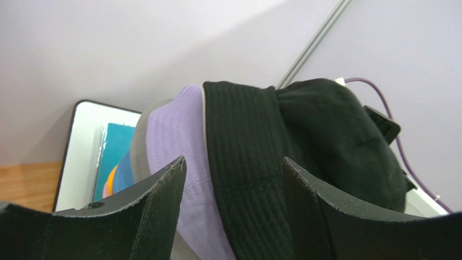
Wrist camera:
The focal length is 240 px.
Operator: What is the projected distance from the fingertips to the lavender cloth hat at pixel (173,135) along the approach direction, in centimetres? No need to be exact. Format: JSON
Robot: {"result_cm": 5}
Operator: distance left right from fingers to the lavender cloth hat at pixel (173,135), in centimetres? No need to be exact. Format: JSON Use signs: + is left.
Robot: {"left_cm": 5}
